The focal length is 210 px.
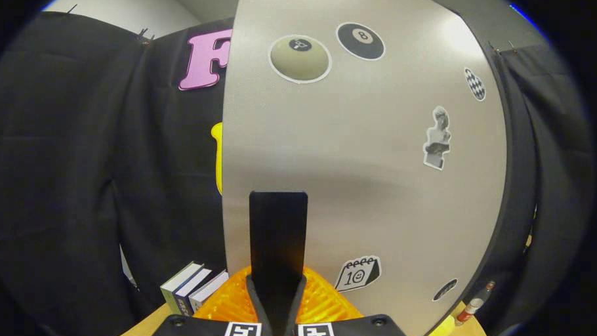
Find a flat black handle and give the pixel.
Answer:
(279, 237)

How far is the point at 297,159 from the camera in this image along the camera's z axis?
0.15 m

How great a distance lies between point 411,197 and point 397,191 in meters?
0.02

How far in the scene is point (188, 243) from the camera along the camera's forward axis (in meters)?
0.72

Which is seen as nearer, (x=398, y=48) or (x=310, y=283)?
(x=310, y=283)

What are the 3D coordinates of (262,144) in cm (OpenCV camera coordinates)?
(-2.4, -1.9, 14.3)

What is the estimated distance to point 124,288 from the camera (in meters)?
0.60

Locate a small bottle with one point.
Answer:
[473, 306]

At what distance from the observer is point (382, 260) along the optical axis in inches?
6.78

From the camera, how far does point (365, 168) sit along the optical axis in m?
0.16

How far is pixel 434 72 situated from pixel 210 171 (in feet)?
2.41

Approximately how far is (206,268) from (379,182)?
0.60 meters

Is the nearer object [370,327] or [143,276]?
[370,327]

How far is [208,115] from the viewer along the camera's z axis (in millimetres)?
727

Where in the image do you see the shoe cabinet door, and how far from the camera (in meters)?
(381, 184), 0.163 meters

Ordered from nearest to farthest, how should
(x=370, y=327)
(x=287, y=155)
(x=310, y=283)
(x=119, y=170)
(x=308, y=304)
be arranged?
1. (x=370, y=327)
2. (x=308, y=304)
3. (x=310, y=283)
4. (x=287, y=155)
5. (x=119, y=170)

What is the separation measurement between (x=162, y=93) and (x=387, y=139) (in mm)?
913

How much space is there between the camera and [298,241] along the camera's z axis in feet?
0.38

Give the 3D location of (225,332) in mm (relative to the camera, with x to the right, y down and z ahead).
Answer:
(-26, 70, 53)

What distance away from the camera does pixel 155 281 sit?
2.309 feet
